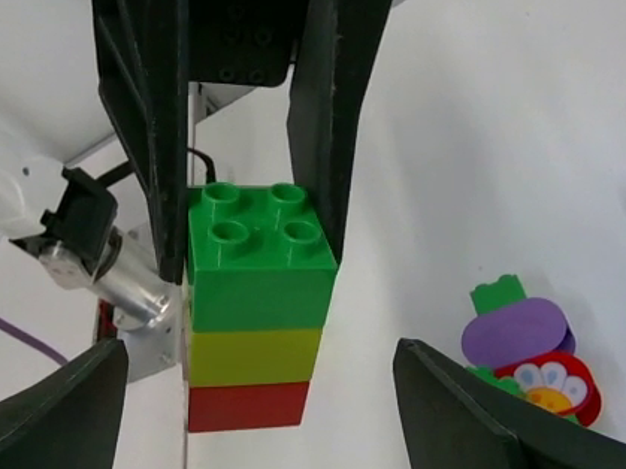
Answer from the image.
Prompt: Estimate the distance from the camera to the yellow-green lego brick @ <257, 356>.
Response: Estimated at 14.2 centimetres.

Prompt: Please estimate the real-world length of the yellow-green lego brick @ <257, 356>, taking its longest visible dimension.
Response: Maybe 3.1 centimetres.

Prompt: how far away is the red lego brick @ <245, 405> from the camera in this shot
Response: Its depth is about 15.4 centimetres.

